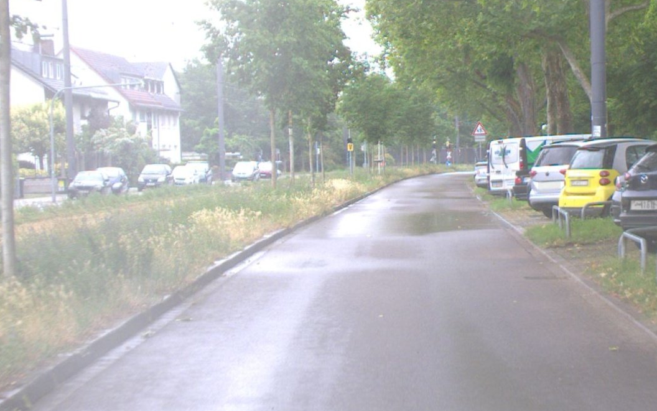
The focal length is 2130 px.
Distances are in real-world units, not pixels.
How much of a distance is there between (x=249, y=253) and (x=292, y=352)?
12.9 m

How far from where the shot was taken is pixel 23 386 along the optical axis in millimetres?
12218

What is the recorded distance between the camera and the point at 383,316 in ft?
60.5

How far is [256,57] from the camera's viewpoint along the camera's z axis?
50332 millimetres

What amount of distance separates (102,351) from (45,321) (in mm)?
461

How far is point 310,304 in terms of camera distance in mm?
20062

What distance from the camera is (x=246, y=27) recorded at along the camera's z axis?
50.3m

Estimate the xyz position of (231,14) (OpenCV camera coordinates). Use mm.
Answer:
(-2281, -4488, 50424)

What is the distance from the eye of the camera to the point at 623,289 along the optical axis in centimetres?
2109

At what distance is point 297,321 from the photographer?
17.8 m

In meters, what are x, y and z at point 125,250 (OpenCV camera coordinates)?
(-2.03, 0.44, 21.39)

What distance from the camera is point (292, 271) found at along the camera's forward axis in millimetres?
24869

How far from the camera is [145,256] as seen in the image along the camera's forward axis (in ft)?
69.9

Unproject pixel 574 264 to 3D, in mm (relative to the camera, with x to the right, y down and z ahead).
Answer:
(3013, 715, 26046)

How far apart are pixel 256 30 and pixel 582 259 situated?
2514 cm
